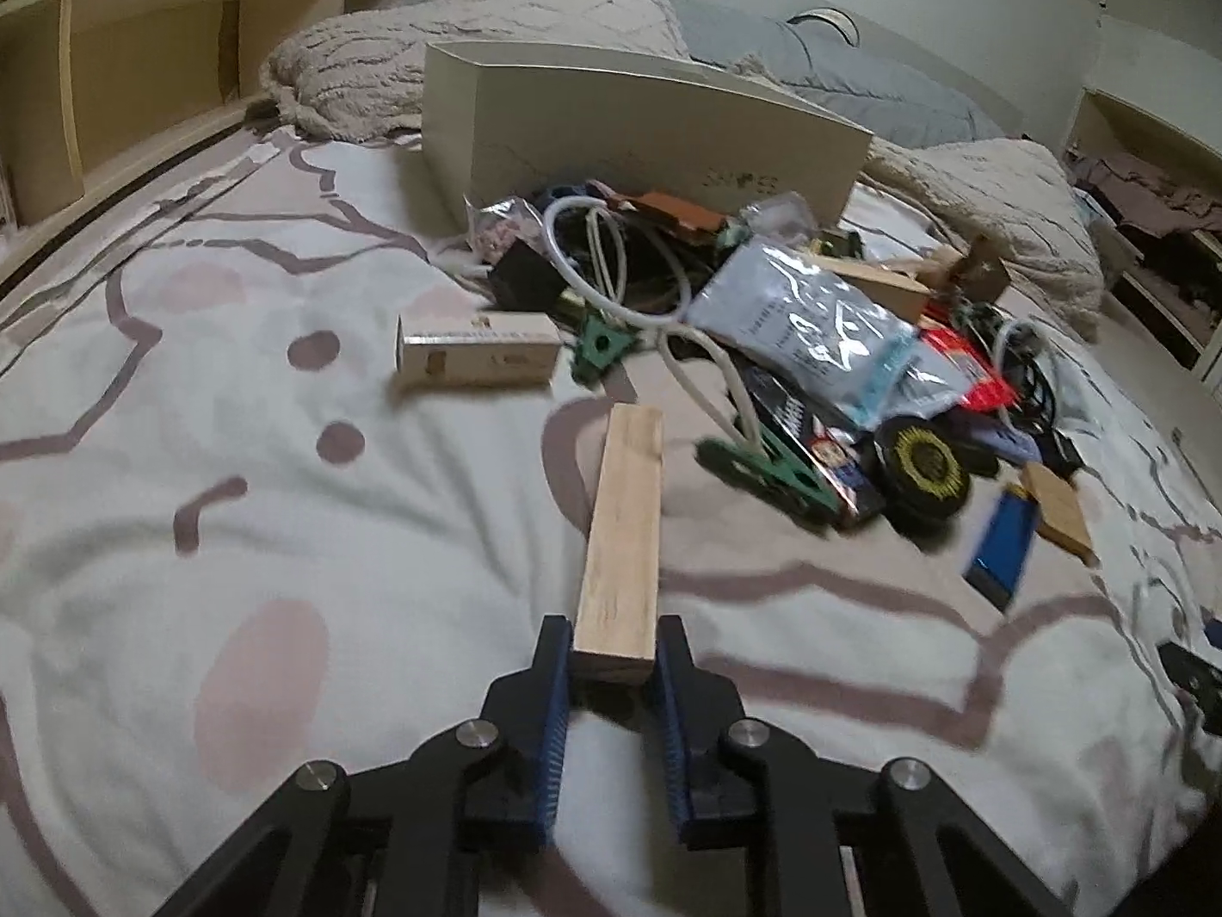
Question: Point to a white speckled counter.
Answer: There isn't a white speckled counter in this view.

Question: Locate any container and estimate the distance from the camera (cm).
Answer: x=639, y=125, 25 cm

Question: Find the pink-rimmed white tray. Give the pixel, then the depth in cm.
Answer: I can't spot any pink-rimmed white tray.

Question: Point to the patterned bedcover.
Answer: x=183, y=443

Question: is there a small white carton here
Reply YES or NO.
Answer: YES

